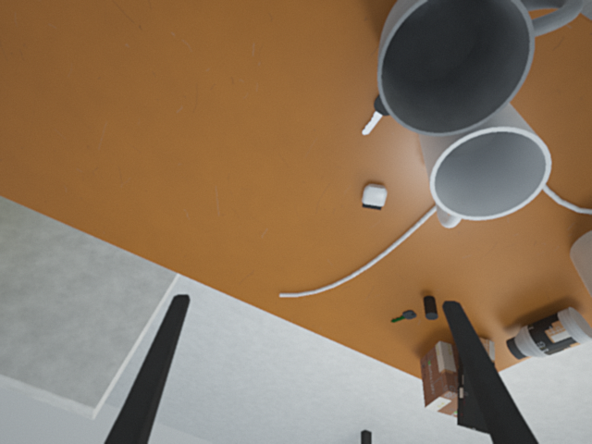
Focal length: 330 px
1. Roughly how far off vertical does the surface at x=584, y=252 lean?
3°
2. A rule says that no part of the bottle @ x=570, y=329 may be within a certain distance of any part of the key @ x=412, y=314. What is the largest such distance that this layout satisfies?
13 cm
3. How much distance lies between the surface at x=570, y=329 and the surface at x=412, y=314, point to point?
20 cm
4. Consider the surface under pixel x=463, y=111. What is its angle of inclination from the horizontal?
89°
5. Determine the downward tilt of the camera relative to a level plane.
49°
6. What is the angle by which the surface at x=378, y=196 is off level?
2°
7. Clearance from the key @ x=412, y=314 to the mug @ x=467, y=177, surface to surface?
23 cm
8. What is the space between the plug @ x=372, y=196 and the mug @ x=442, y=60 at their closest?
12 cm
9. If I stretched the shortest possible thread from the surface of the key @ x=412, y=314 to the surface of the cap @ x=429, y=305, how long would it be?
3 cm
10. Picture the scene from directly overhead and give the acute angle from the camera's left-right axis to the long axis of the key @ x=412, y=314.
46°
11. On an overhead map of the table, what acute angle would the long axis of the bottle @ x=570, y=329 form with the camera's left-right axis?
58°
